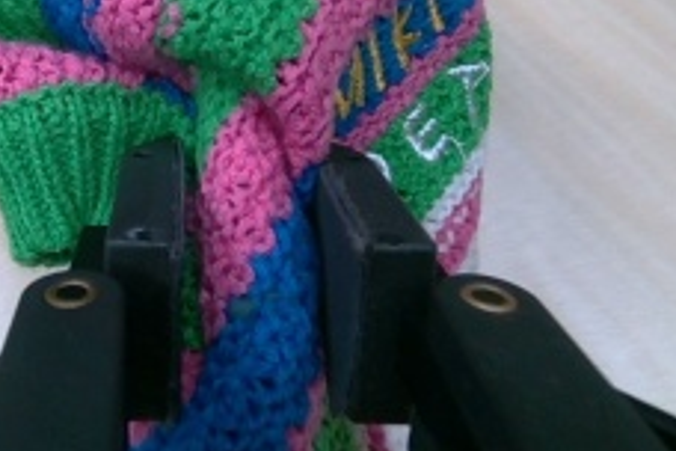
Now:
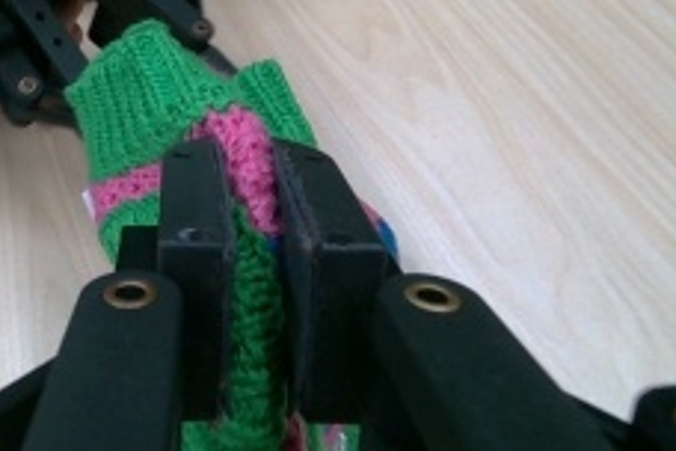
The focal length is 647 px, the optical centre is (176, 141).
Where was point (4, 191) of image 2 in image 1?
out of view
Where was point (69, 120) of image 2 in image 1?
moved
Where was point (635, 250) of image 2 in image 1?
hidden
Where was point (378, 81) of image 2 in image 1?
out of view
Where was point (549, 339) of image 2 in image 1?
hidden
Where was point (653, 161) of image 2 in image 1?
hidden
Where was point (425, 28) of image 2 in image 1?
out of view
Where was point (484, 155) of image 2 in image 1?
hidden
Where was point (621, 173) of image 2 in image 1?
hidden
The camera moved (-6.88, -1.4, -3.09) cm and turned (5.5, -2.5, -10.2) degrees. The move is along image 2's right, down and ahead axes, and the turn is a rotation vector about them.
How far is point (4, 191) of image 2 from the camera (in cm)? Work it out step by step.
Same point in image 1: out of view, so can't triangulate
Depth ≈ 29.5 cm
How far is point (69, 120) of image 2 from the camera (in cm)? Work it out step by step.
Same point in image 1: it moved, so can't triangulate
Depth ≈ 20.4 cm
